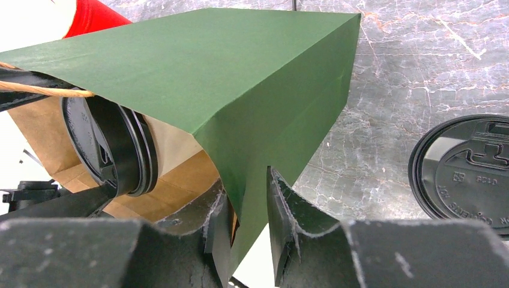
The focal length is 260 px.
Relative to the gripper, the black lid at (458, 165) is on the right.
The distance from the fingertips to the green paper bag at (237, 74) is 5.6 cm.
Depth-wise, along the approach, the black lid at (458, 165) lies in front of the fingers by 2.4 cm.
